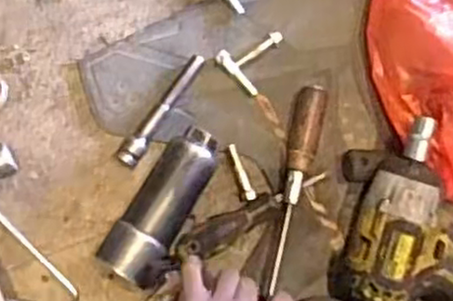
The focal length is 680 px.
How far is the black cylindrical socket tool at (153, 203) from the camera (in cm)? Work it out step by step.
Edge pixels: (211, 136), (116, 278)
True size across the view ~ 15.4 cm
Size in pixels = sqrt((211 - 116)**2 + (278 - 136)**2) = 171 px
Depth = focal length * true size / size in pixels = 680 * 15.4 / 171 = 61.2 cm
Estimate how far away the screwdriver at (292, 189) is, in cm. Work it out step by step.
Edge pixels: (314, 86), (271, 296)
True size across the view ~ 19.8 cm
Size in pixels = sqrt((314 - 271)**2 + (296 - 86)**2) = 214 px
Depth = focal length * true size / size in pixels = 680 * 19.8 / 214 = 62.9 cm
